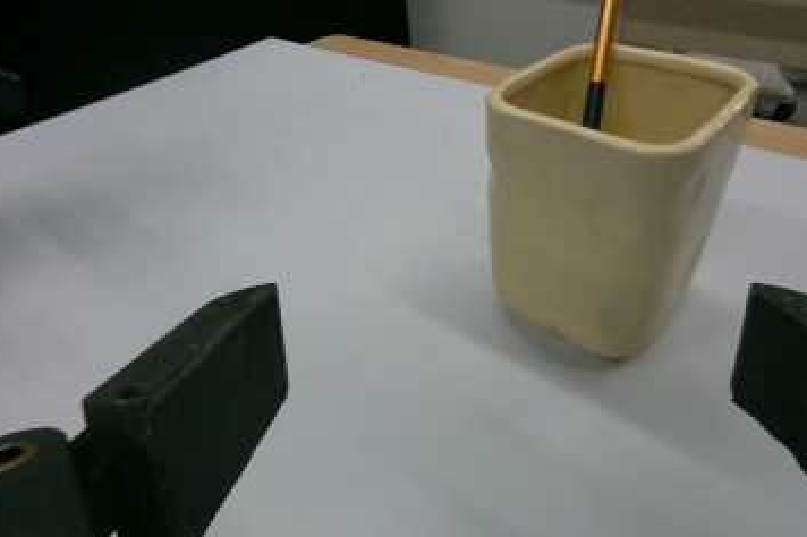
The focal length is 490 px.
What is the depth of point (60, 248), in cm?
31.0
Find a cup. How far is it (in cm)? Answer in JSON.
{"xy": [606, 198], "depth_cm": 16.3}
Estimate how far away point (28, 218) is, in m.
0.338
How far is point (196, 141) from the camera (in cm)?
41.1
